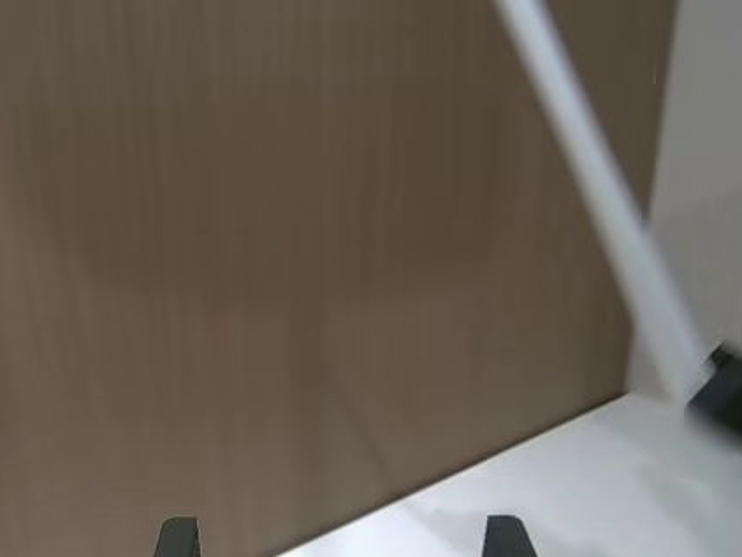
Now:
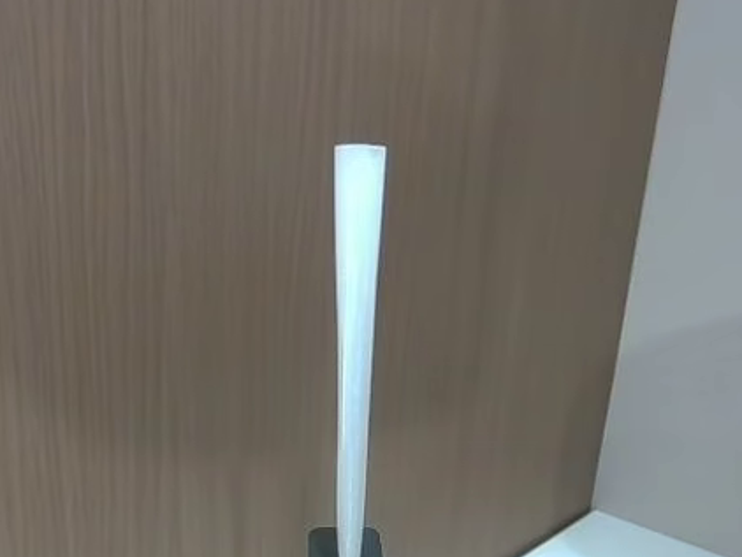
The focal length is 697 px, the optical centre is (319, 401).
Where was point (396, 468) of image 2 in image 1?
[401, 319]
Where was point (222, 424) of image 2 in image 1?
[217, 252]
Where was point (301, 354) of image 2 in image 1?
[292, 192]
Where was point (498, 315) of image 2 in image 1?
[502, 173]
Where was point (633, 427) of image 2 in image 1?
[666, 305]
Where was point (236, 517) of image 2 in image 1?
[238, 345]
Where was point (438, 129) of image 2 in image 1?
out of view
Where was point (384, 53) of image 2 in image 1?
out of view
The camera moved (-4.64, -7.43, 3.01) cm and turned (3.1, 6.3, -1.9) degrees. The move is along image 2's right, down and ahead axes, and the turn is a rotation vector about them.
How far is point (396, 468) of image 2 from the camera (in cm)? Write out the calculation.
In image 1: (401, 319)
Lens distortion: small
Without the rotation = (401, 319) rotated by (-3.1, -6.3, 1.9) degrees = (326, 359)
Parallax in y = 359 − 468 = -109 px
Pixels from centre = 359 − 401 = -42 px
Depth = (focal length × move down − pixels from centre × move ahead) / parallax = (697 × (-7.43) − (-42) × 3.01) / (-109) = (-5178.71 − (-126.42)) / (-109) = -5052.29 / (-109) = 46.4 cm
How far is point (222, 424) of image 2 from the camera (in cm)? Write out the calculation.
In image 1: (217, 252)
Lens distortion: small
Without the rotation = (217, 252) rotated by (-3.1, -6.3, 1.9) degrees = (143, 284)
Parallax in y = 284 − 424 = -140 px
Pixels from centre = 284 − 401 = -117 px
Depth = (focal length × move down − pixels from centre × move ahead) / parallax = (697 × (-7.43) − (-117) × 3.01) / (-140) = (-5178.71 − (-352.17)) / (-140) = -4826.54 / (-140) = 34.5 cm
